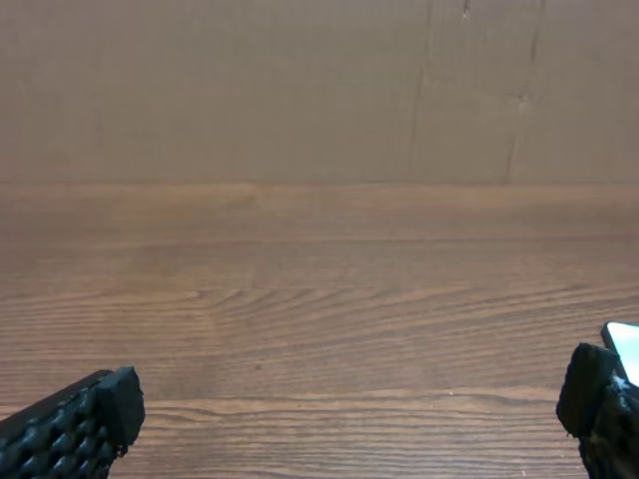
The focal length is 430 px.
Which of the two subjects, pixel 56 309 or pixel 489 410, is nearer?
pixel 489 410

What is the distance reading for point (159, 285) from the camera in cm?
41.5

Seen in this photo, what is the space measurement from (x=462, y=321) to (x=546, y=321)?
74mm

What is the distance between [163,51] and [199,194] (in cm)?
18.2

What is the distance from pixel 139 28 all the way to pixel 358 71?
0.271m

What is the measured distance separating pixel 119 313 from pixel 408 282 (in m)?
0.262

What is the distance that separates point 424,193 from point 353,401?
365mm

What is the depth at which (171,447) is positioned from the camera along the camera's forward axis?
0.882 ft

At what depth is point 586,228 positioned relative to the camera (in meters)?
0.513

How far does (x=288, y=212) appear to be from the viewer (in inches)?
21.46

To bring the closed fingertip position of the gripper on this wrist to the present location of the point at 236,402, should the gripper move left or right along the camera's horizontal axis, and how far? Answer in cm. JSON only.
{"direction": "left", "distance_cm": 6.0}

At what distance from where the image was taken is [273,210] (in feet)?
1.800

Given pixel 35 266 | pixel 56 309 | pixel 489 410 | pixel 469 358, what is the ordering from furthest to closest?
pixel 35 266, pixel 56 309, pixel 469 358, pixel 489 410

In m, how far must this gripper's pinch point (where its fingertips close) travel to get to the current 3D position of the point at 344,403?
0.217

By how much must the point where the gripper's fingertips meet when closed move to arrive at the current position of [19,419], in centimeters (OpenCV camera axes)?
(-4.8, -0.7, -3.0)

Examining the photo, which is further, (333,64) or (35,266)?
(333,64)

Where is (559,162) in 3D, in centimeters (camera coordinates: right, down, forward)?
(35.2, -11.2, 61.7)

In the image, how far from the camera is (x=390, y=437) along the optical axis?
0.274 meters

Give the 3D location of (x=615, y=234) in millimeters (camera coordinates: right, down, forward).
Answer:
(352, -6, 497)

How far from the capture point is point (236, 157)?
608 millimetres

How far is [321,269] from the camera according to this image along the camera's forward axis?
0.436m

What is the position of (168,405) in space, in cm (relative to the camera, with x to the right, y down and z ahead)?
(-10.2, 11.3, 29.6)

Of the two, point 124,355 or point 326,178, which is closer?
point 124,355

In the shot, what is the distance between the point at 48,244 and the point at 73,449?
0.480 metres

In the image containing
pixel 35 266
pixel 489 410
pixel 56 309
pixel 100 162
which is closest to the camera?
pixel 489 410

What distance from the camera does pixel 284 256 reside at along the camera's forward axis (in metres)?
0.458

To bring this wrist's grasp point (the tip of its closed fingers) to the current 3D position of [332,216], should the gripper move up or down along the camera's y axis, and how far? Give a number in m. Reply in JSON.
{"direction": "up", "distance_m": 0.063}
